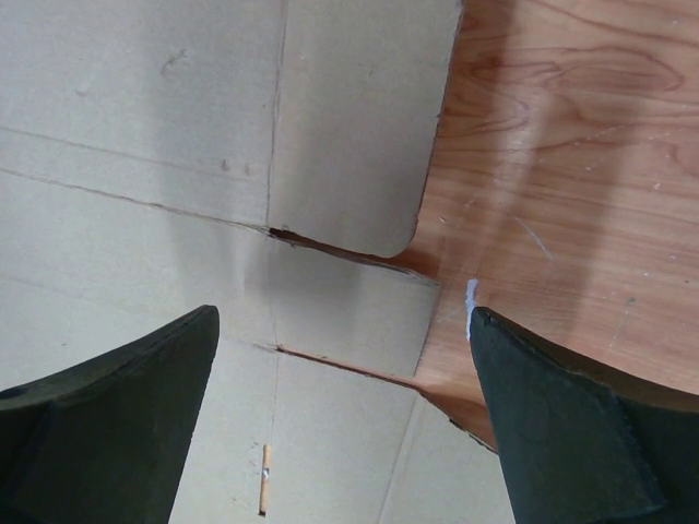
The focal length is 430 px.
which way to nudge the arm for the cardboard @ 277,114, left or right Left.
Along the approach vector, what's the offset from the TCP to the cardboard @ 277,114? Approximately 1.7 in.
